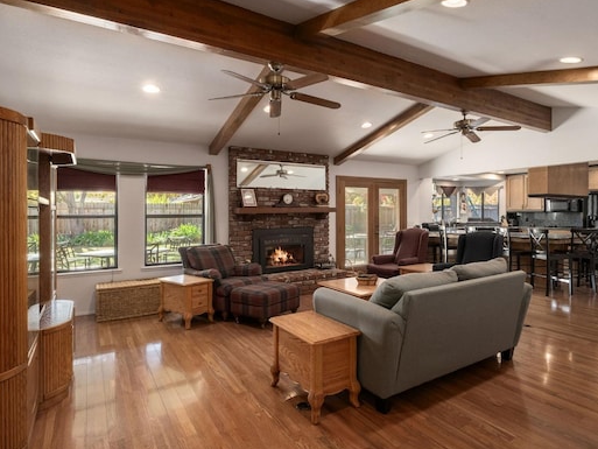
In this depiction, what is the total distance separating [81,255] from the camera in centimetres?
558

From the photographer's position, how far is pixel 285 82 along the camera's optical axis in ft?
11.1

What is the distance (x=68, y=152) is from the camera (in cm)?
330

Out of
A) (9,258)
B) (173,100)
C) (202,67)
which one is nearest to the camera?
(9,258)

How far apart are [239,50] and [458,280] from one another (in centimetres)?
241

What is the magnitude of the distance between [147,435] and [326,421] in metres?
1.12

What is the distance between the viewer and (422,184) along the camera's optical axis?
889 cm

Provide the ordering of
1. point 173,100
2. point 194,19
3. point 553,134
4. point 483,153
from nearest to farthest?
1. point 194,19
2. point 173,100
3. point 553,134
4. point 483,153

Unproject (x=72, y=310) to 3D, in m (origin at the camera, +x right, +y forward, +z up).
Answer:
(-1.91, 3.41, -0.73)

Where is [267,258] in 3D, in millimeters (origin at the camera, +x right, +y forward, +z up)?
(-535, 6784, -593)

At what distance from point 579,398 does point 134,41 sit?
4.52 m

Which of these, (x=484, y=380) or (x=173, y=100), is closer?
(x=484, y=380)

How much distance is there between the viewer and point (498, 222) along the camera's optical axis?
32.0ft

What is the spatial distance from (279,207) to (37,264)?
13.8 feet

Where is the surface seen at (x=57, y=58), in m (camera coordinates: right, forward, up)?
(-2.14, 3.56, 1.48)

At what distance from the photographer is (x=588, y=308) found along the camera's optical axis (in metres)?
4.90

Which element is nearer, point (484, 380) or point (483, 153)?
point (484, 380)

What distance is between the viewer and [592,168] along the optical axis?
7.58 m

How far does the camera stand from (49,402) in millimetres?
2879

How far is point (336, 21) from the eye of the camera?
8.65 feet

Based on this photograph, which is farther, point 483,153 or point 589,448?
point 483,153

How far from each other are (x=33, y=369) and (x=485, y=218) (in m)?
10.7

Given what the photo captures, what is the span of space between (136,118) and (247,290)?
2.63 metres
